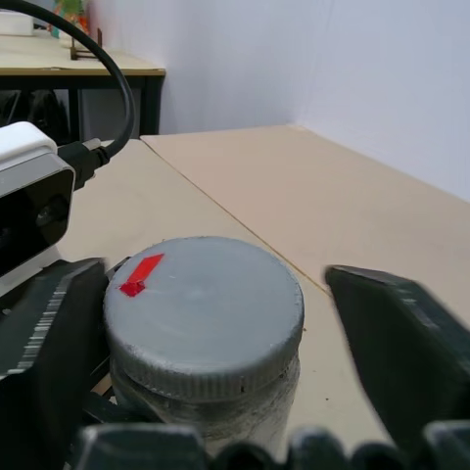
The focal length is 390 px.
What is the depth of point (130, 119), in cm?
21.2
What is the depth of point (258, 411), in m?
0.09
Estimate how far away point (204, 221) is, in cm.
45.9
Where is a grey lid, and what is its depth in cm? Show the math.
Location: (202, 295)
Edge pixels: (106, 319), (303, 319)
Size in pixels = 303 - 106 = 197 px
Actual size ~ 4.3 cm
Distance from the camera = focal length * actual size / size in pixels = 390 * 4.3 / 197 = 8.5 cm
